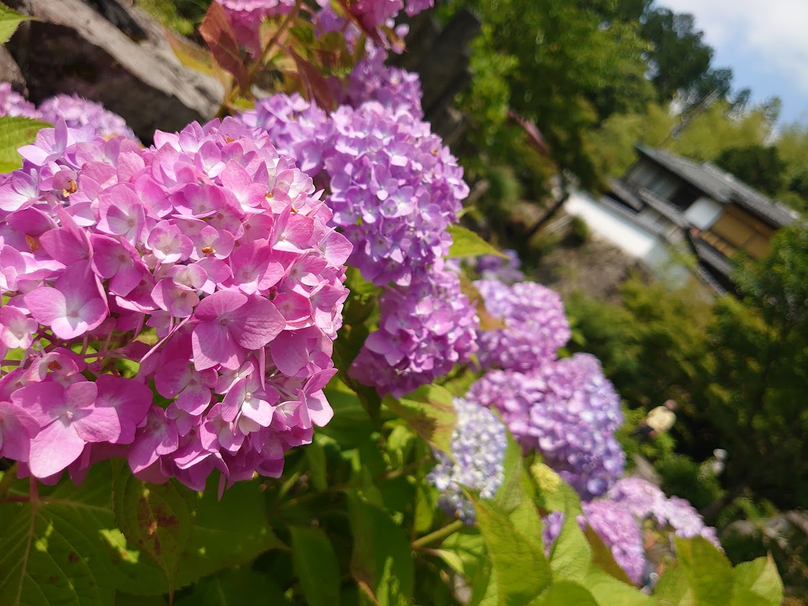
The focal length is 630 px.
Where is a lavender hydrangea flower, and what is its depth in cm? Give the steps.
Position in the image: (561, 419)
Edges: (490, 372), (621, 469)
Apparent span = sqrt((621 - 490)**2 + (469 - 372)**2) = 163 px
Actual span ~ 15.0 cm
Distance = focal length * actual span / apparent span = 630 * 15.0 / 163 = 58.0 cm
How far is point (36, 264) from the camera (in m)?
0.41
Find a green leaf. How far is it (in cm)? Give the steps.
Position in the image: (153, 518)
Edges: (119, 465), (175, 585)
Apparent span = sqrt((175 - 119)**2 + (585 - 465)**2) = 132 px
Actual span ~ 9.1 cm
Distance = focal length * actual span / apparent span = 630 * 9.1 / 132 = 43.4 cm
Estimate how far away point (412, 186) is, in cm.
48.1
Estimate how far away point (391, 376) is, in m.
0.48
